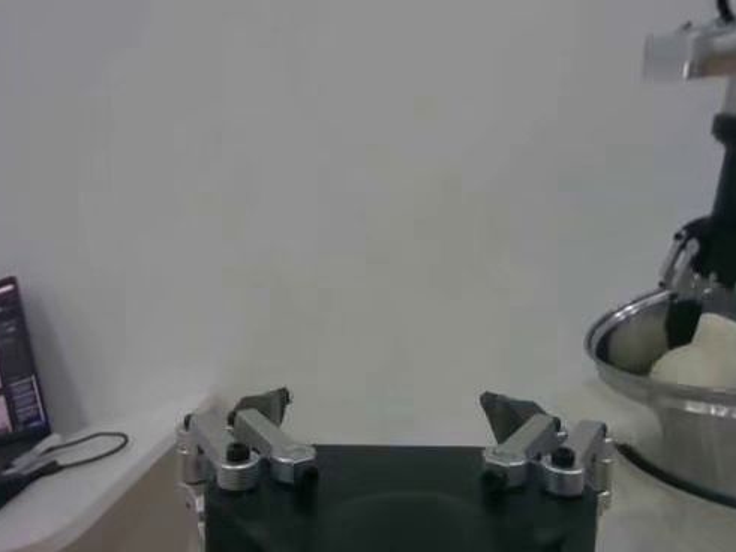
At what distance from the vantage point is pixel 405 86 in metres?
0.70

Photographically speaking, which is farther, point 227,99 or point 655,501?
point 227,99

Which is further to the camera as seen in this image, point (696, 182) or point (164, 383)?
point (164, 383)

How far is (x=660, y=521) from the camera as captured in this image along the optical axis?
0.34 meters

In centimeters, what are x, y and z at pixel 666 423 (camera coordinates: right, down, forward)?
(18.9, 9.4, 31.0)

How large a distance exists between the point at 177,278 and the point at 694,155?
752 millimetres

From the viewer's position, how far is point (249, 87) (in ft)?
2.38

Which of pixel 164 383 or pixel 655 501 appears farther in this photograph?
pixel 164 383

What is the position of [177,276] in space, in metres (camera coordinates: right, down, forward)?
(-0.293, 0.001, 0.756)

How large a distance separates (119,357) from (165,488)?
0.728 ft

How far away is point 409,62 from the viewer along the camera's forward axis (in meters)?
0.70

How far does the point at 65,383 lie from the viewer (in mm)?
790

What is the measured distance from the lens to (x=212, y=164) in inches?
29.06

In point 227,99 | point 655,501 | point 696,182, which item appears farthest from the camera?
point 227,99

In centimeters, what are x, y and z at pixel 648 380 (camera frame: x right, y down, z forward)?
(18.1, 6.7, 31.6)

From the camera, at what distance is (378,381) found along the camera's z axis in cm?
73.5

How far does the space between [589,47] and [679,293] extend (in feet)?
1.44

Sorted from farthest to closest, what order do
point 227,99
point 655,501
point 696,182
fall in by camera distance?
1. point 227,99
2. point 696,182
3. point 655,501

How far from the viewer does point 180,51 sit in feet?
2.41

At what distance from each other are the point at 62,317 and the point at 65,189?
7.93 inches

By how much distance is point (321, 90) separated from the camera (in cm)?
71.3

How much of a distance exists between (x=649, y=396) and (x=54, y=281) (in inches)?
32.51

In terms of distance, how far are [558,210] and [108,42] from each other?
71.3cm
